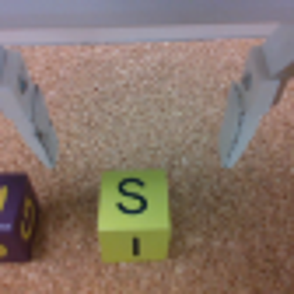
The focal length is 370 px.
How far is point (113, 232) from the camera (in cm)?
17.2
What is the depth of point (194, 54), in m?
0.31
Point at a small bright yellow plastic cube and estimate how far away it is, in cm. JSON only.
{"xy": [134, 218], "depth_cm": 17.4}
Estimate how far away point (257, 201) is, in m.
0.22
